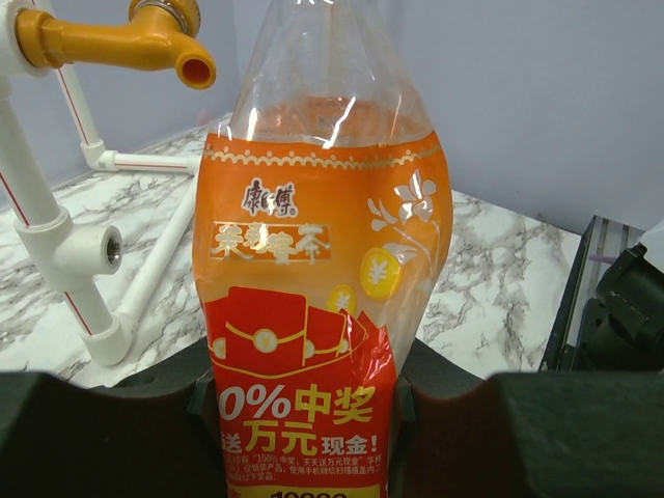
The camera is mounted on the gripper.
From this vantage point, how far off is point (119, 293)? No need to be exact. Reply in plain English. Approximately 47 cm.
Compute the depth of point (229, 313) in camera coordinates. No need to be exact. Reply in plain English. Estimated at 7 cm.
Quick one: depth of point (385, 195)? No need to be exact. Reply in plain English. 8 cm, roughly.
